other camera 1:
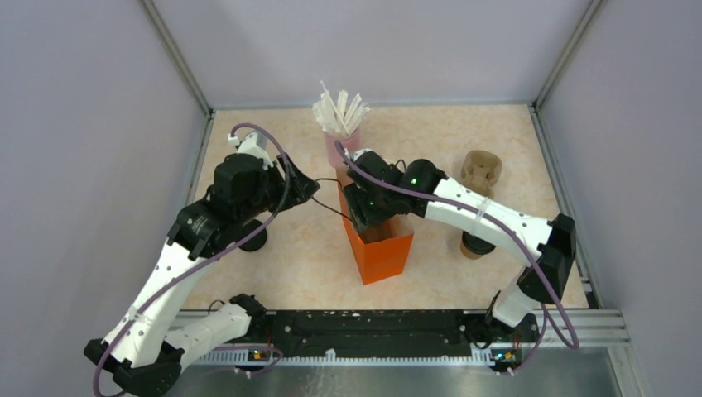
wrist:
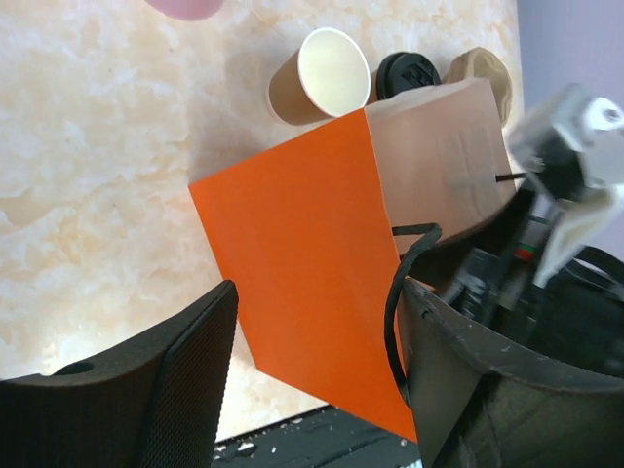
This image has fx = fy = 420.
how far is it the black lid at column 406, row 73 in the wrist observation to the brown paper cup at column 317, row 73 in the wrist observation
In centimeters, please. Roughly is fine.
My estimate is 11 centimeters.

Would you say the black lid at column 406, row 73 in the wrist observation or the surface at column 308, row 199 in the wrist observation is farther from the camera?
The more distant is the black lid at column 406, row 73 in the wrist observation.

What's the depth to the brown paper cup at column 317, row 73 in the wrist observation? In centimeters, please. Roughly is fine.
Around 41 centimeters.

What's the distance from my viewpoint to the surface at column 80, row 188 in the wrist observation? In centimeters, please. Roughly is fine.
37 centimeters.

